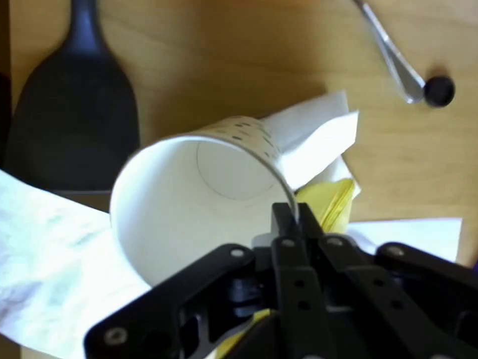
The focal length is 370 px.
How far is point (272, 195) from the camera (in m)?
0.24
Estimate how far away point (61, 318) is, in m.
0.32
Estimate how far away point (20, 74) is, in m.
0.28
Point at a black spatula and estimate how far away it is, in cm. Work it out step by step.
Pixel: (73, 140)
Endpoints: (31, 74), (138, 134)
Span in the image = sqrt((138 - 31)^2 + (134 - 74)^2) = 123 px
Real span: about 9.2 cm
Distance = focal length * real span / span in the image = 370 * 9.2 / 123 = 27.7 cm
